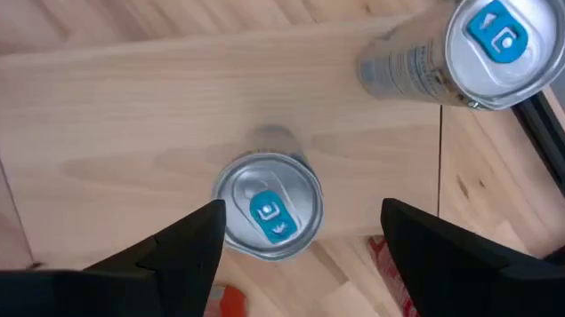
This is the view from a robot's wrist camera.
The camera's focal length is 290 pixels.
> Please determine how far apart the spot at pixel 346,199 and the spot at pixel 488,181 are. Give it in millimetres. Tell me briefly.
169mm
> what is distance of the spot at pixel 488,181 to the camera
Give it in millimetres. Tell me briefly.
I'd say 314mm.
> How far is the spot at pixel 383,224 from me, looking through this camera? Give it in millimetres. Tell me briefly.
Depth: 107mm.
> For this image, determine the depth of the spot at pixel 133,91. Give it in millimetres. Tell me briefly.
Close to 254mm.
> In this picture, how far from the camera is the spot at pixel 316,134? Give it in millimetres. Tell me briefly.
That's 264mm.
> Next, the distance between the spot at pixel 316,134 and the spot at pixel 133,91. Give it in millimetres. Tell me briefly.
Estimated: 167mm.
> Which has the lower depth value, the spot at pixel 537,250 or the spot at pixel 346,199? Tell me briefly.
The spot at pixel 346,199 is closest.
